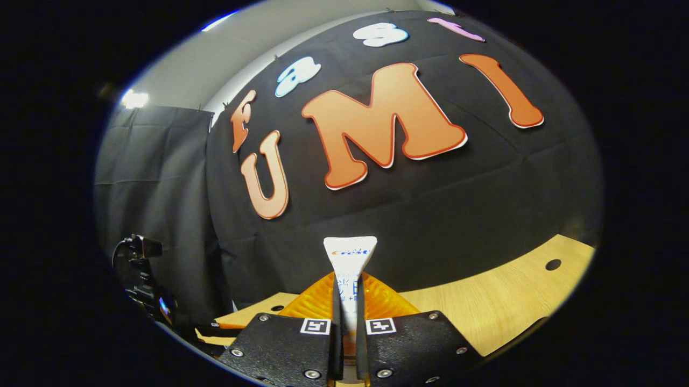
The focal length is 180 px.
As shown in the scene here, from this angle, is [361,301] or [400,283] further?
[400,283]

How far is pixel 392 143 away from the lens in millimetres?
345

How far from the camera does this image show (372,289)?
105 mm

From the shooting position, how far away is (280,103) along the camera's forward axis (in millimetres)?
494

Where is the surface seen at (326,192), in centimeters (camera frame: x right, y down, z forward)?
(-5.0, -1.9, 43.6)

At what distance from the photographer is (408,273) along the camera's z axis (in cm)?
36.8

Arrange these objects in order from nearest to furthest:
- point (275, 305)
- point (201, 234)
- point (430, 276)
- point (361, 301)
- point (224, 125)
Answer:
1. point (361, 301)
2. point (430, 276)
3. point (275, 305)
4. point (201, 234)
5. point (224, 125)

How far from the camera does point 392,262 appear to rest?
1.254ft

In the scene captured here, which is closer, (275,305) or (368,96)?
(368,96)

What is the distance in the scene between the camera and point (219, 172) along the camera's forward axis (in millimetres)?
670

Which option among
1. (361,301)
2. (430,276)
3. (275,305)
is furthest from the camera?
(275,305)

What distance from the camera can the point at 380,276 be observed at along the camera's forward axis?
39.9 centimetres

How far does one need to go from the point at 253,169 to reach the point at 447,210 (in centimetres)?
63.5

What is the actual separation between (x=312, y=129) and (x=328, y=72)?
233mm

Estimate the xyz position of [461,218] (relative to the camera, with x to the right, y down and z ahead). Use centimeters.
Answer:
(24.6, 4.8, 30.5)

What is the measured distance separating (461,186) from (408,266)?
24.2 centimetres

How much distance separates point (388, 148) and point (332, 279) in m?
0.319

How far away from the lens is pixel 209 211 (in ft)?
2.155

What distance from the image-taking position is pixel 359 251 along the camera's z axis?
0.497 ft

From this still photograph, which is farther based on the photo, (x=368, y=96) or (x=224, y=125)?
(x=224, y=125)

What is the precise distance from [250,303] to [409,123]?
88.4 cm

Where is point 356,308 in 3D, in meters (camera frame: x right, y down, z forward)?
(0.007, 0.080, 0.089)

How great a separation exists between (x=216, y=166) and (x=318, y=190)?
0.654m
